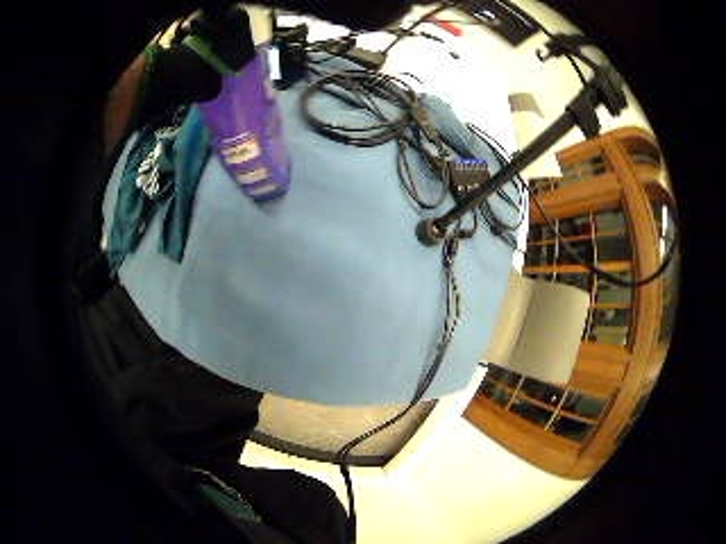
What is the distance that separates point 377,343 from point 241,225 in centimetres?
19.2

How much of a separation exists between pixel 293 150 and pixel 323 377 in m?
0.255

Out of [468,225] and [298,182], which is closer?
[298,182]

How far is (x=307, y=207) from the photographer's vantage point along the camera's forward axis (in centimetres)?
16.6

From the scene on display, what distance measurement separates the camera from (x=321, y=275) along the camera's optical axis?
0.167 m

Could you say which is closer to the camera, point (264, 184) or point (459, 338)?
point (264, 184)

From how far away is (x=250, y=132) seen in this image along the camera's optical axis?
0.067 metres

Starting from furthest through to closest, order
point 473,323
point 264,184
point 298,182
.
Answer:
point 473,323, point 298,182, point 264,184

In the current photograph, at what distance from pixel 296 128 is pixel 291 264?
171 mm

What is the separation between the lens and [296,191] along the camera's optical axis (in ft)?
0.538

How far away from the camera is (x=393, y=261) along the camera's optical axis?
0.188 metres

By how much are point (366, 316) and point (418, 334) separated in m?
0.071

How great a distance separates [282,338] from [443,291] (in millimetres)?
193

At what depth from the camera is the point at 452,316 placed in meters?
0.214

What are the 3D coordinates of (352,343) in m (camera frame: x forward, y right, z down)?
(0.171, -0.017, 0.087)

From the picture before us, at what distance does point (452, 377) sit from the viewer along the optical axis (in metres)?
0.215

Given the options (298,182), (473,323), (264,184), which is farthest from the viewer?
(473,323)

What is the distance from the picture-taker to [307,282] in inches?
6.41

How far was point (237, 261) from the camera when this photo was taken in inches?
5.69

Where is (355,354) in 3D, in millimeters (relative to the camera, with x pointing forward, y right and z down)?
(170, -14, 100)

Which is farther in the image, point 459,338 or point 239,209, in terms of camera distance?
point 459,338

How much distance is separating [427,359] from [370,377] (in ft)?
0.252

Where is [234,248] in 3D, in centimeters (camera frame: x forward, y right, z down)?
(14.5, -13.5, -1.4)
